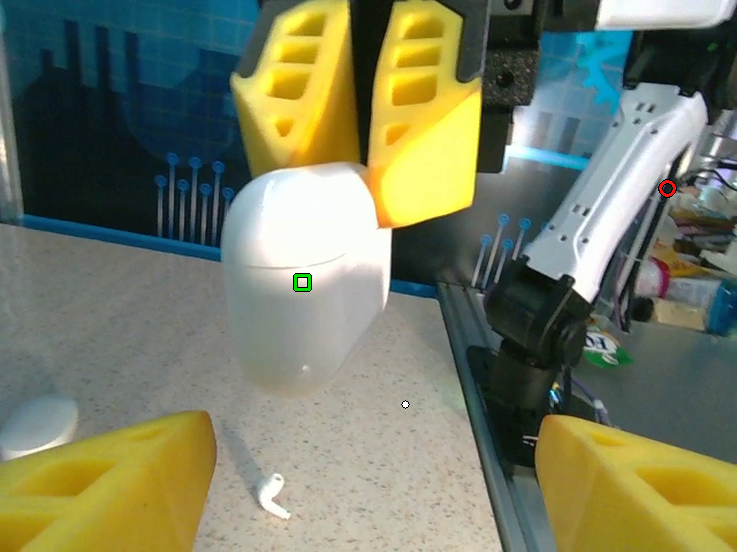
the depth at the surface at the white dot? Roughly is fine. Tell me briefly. Maybe 45 centimetres.
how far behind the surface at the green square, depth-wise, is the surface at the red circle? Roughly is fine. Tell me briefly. 58 centimetres behind.
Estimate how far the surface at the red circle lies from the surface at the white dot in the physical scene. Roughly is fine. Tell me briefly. ~52 centimetres
